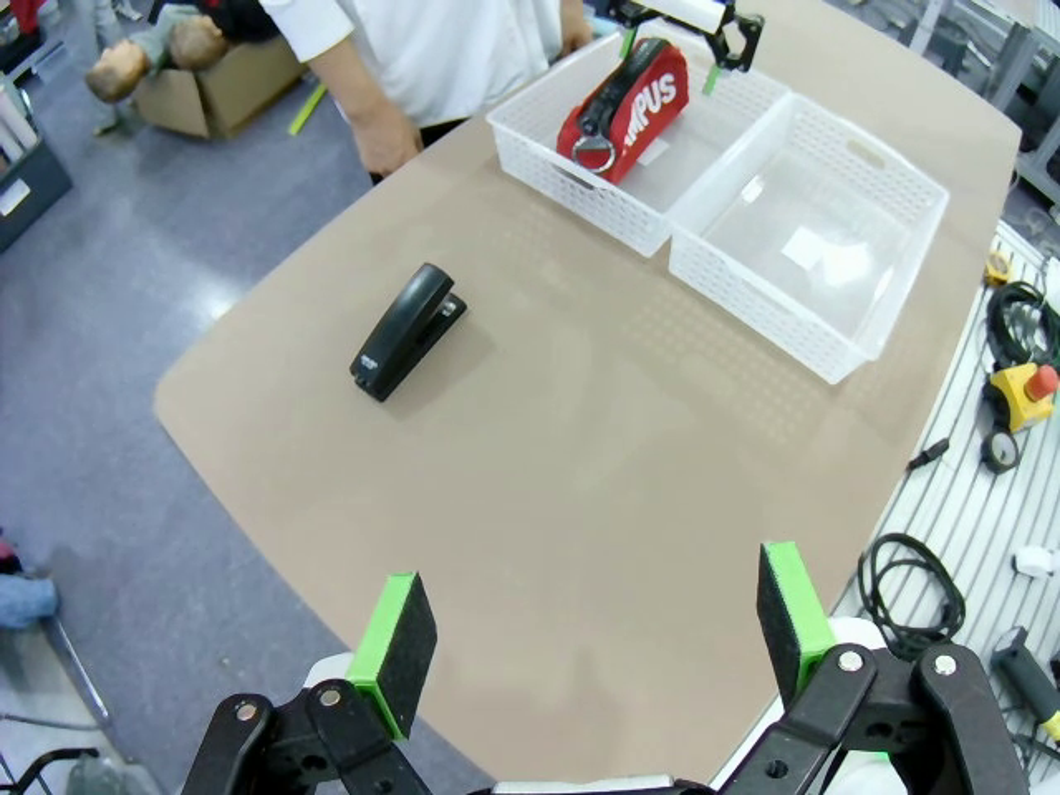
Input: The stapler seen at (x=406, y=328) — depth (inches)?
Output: The stapler seen at (x=406, y=328) sits about 19.0 inches away.
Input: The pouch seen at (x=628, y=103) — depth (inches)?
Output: The pouch seen at (x=628, y=103) sits about 21.3 inches away.
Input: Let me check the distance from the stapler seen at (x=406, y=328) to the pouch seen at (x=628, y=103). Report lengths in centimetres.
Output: Just about 31.5 centimetres.
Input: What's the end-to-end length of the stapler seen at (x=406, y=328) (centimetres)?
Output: 11.9 centimetres end to end.
